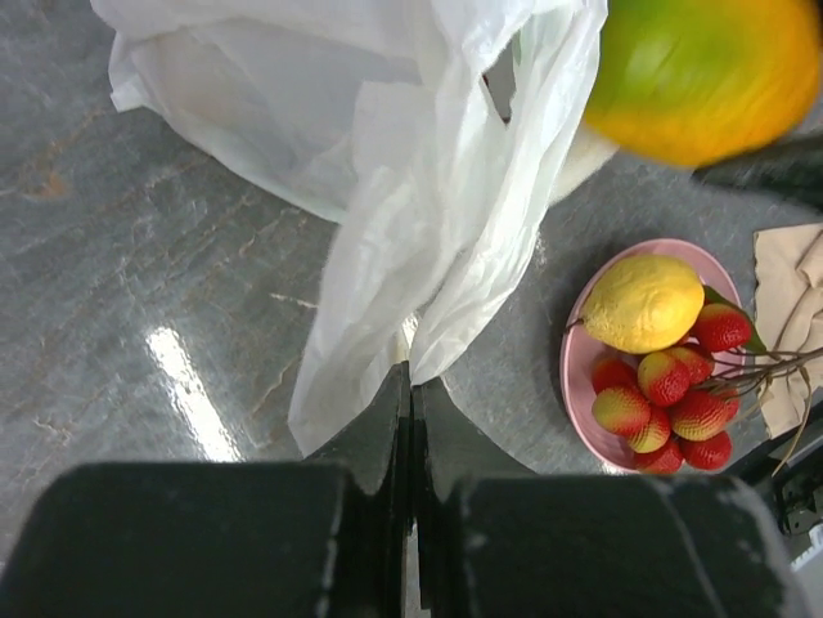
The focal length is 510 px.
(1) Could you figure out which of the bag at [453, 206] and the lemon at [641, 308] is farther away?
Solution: lemon
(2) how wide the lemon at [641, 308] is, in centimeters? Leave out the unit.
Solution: 7.2
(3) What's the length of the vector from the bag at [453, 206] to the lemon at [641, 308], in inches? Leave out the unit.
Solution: 10.6
